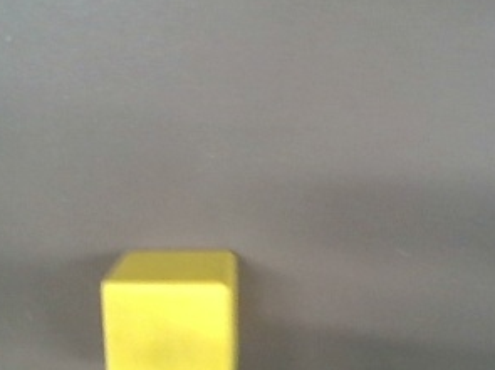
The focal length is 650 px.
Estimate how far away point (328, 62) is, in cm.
28.0
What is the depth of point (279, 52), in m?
0.279
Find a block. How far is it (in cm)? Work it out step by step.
Position in the image: (170, 325)
Opposite edges: (103, 327), (237, 327)
Span in pixels = 237 − 103 = 134 px
Real span ≈ 5.2 cm
Distance from the camera = focal length × real span ÷ span in pixels = 650 × 5.2 ÷ 134 = 25.2 cm
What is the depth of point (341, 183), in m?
0.289
